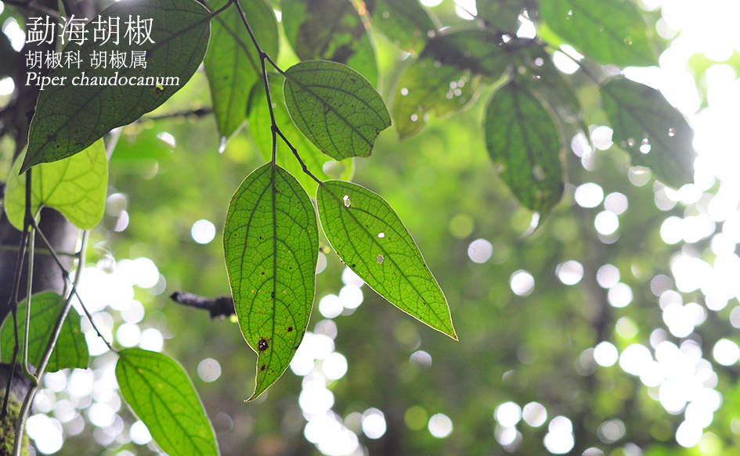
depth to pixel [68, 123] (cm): 21
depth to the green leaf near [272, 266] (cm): 22
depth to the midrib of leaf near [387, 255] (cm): 23
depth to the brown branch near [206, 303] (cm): 30
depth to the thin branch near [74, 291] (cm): 27
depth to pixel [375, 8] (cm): 37
